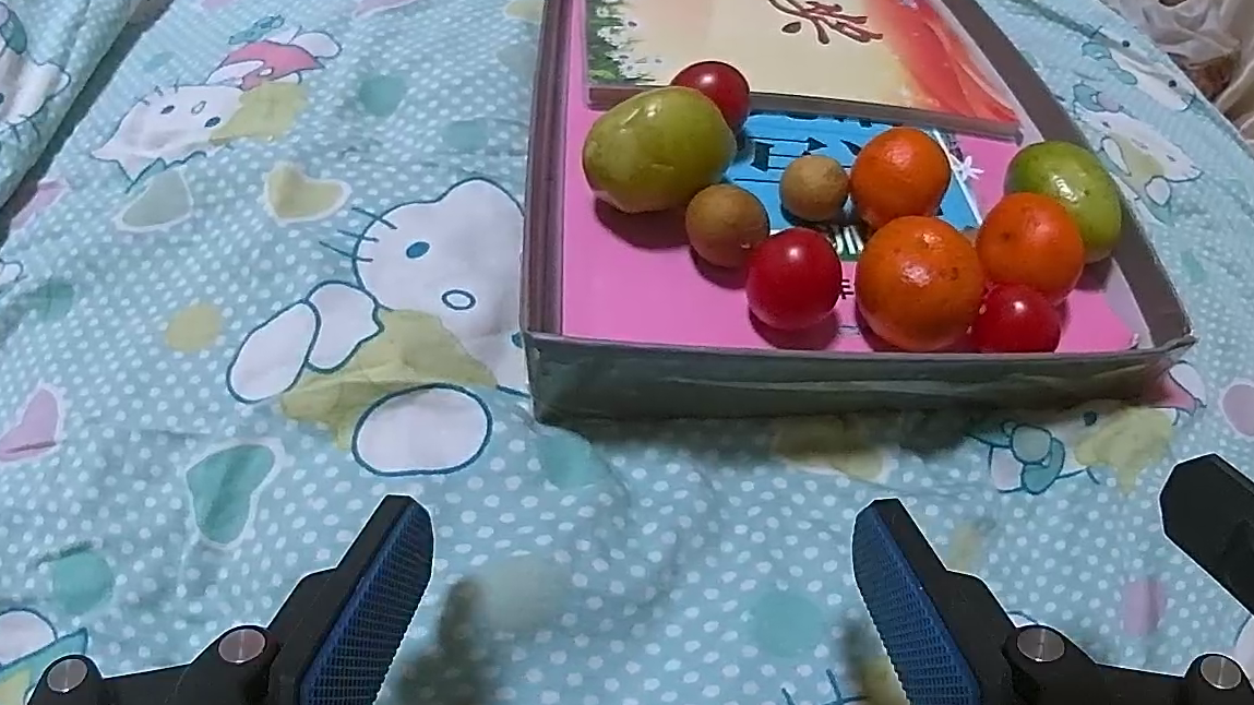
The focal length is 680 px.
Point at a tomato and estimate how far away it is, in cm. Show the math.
Position in the image: (792, 269)
Opposite edges: (794, 228), (794, 331)
Size in pixels = 331 − 228 = 103 px
Physical size ≈ 2.9 cm
Depth = focal length × physical size / size in pixels = 680 × 2.9 / 103 = 19.1 cm
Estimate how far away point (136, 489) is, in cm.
14.2
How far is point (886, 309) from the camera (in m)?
0.182
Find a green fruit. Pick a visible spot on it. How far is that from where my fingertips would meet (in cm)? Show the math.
Where the fingertips would meet: pixel (647, 504), depth ≈ 13.1 cm
Green fruit: pixel (659, 145), depth ≈ 19.3 cm
Forward = object depth − fingertip depth = 19.3 − 13.1 = 6.2 cm
Right of the fingertips ≈ 0.3 cm
Down from the fingertips ≈ -8.8 cm
Straight-line distance = √(forward² + right² + down²) = √(6.2² + 0.3² + (-8.8)²) = 10.8 cm
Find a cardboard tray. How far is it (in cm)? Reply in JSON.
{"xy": [605, 377], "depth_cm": 16.4}
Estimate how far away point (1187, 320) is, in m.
0.183
